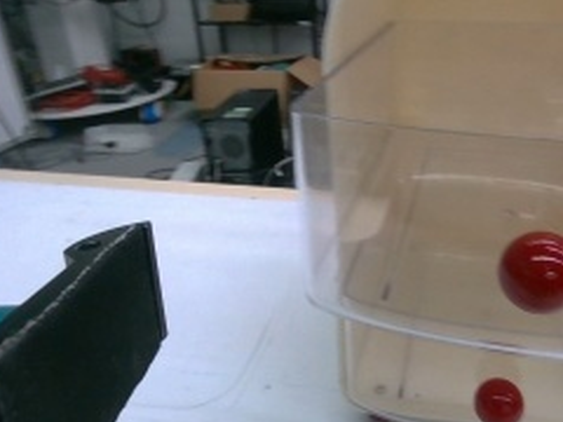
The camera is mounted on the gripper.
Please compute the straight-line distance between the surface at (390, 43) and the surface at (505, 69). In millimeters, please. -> It's about 70 mm.
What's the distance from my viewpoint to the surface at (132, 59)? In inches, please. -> The surface at (132, 59) sits about 121.2 in away.
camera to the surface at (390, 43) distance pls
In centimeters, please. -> Somewhere near 26.7 cm.
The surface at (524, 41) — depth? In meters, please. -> I'd estimate 0.268 m.
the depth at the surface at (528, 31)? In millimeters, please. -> Roughly 265 mm from the viewpoint.
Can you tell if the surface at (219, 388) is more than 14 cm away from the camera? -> yes
